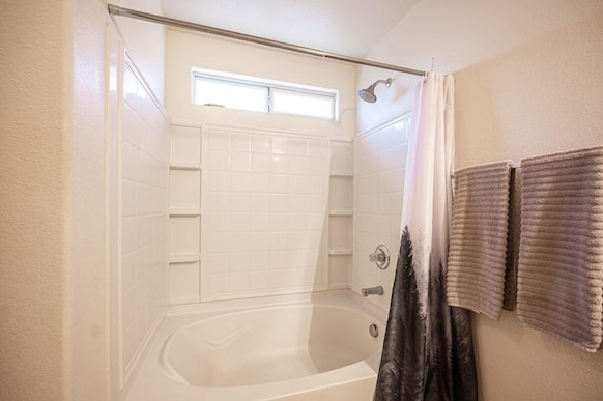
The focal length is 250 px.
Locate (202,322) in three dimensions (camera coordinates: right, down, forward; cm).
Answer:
(-66, 82, 165)

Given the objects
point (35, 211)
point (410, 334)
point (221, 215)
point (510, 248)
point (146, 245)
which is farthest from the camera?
point (221, 215)

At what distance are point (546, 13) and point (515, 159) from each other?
1.62 feet

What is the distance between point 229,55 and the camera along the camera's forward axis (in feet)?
6.17

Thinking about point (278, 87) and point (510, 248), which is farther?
point (278, 87)

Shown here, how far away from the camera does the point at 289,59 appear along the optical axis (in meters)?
1.99

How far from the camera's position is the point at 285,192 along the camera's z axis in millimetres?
1942

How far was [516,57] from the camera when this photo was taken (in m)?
0.93

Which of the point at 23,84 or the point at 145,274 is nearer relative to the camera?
the point at 23,84

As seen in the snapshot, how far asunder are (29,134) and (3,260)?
0.31 meters

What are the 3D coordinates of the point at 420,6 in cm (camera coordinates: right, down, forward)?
(71, -114, 145)

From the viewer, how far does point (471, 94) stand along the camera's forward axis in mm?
1113

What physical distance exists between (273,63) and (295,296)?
1.85 meters

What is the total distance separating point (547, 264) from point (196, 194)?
186 cm

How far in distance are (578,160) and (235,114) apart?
1.84m

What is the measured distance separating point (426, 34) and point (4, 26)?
5.59 feet

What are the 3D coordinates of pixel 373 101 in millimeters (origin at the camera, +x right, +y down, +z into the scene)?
(483, -657, 1625)

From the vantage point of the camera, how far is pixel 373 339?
1.56 meters

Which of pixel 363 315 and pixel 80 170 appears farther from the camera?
pixel 363 315

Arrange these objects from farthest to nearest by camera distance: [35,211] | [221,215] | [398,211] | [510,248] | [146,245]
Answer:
[221,215]
[398,211]
[146,245]
[510,248]
[35,211]

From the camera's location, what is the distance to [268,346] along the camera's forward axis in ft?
5.92

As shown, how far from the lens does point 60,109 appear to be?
0.63m

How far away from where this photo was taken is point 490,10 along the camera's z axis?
1037 millimetres
